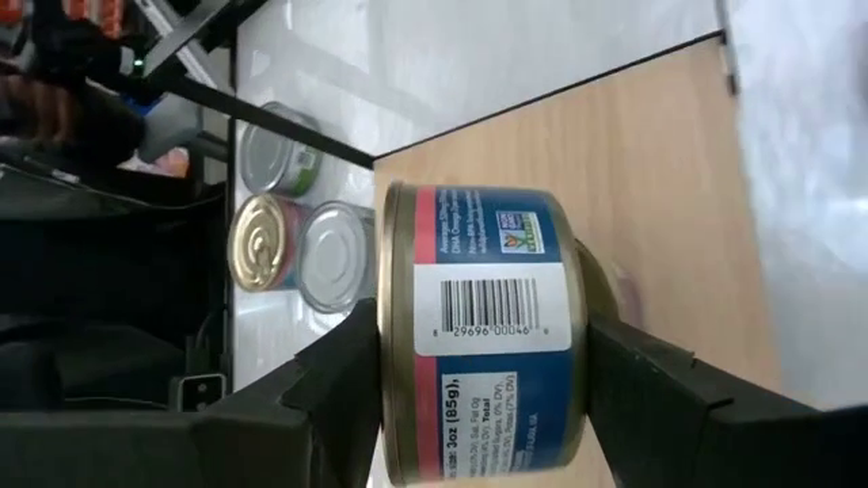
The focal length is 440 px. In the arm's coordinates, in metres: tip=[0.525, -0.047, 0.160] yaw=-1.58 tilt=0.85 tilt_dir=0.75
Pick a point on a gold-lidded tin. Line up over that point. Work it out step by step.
Gold-lidded tin: at (450, 217)
Going straight down, the gripper lands at: (481, 320)
Offset right in the picture ≈ 0.006 m (measured in the arm's xy plane; from this camera angle, the point appears left of the landing spot)
Offset up in the picture ≈ 0.021 m
Picture right, in the arm's axes = (cos(yaw), sin(yaw)) = (cos(-1.58), sin(-1.58)) = (-0.009, -1.000)
Picture up, in the arm's axes = (-sin(yaw), cos(yaw)) = (1.000, -0.009)
Move = offset right × picture right + offset up × picture up = 0.006 × (-0.009, -1.000) + 0.021 × (1.000, -0.009) = (0.021, -0.006) m
New position = tip + move = (0.525, -0.047) + (0.021, -0.006) = (0.546, -0.053) m
Distance to move = √(0.021² + (-0.006)²) = 0.022 m
Lined up to begin with (within 0.02 m)? 0.022 ≥ 0.02, so no
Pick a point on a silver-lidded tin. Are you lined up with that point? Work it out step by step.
Silver-lidded tin: at (278, 161)
Going straight down, the gripper lands at: (481, 320)
Offset right in the picture ≈ -0.276 m
Offset up in the picture ≈ 0.149 m
Picture right, in the arm's axes = (cos(yaw), sin(yaw)) = (cos(-1.58), sin(-1.58)) = (-0.009, -1.000)
Picture up, in the arm's axes = (-sin(yaw), cos(yaw)) = (1.000, -0.009)
Move = offset right × picture right + offset up × picture up = -0.276 × (-0.009, -1.000) + 0.149 × (1.000, -0.009) = (0.151, 0.275) m
New position = tip + move = (0.525, -0.047) + (0.151, 0.275) = (0.676, 0.228) m
Distance to move = √(0.151² + 0.275²) = 0.314 m
Lined up (within 0.02 m)? 0.314 ≥ 0.02, so no
